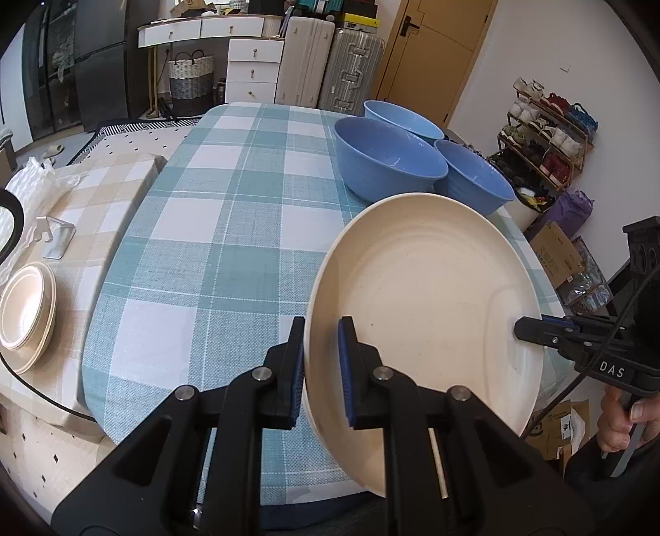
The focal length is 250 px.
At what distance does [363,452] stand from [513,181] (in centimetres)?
193.0

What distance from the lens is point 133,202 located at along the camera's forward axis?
1.161 ft

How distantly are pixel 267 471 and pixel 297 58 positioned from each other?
5.539ft

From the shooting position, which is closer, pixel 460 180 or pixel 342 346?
pixel 342 346

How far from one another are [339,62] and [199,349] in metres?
1.644

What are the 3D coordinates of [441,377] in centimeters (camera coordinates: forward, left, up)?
(13.4, -7.4, -7.4)

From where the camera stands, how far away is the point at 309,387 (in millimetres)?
94

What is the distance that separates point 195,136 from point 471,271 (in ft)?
1.460

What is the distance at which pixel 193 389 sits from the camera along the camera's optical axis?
0.065m

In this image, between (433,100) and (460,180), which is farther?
(433,100)

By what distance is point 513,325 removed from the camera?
0.495 feet

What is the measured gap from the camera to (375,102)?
42.5cm

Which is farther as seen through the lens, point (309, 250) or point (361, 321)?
point (309, 250)

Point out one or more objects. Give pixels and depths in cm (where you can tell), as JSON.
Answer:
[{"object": "cream plate", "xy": [429, 297], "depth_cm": 15.4}, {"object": "checked table", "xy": [231, 230], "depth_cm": 24.9}, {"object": "clear stand", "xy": [56, 239]}]

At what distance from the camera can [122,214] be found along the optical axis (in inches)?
12.92

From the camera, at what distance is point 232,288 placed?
20.8 cm

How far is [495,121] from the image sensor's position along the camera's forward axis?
1.563 m

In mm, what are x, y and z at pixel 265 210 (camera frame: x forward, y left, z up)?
(276, 65, 54)
